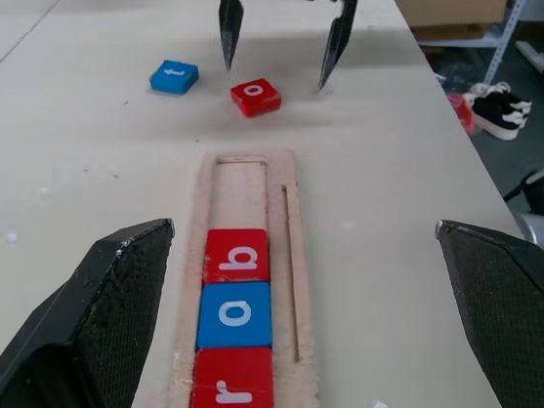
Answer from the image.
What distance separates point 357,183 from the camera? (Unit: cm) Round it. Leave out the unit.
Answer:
24
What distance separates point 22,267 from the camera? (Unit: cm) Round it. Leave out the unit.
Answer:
19
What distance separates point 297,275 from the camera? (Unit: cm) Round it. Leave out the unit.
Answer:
19
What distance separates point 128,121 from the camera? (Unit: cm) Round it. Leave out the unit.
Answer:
27
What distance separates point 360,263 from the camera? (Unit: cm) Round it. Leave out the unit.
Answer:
20
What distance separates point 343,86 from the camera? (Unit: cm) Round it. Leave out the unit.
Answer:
31
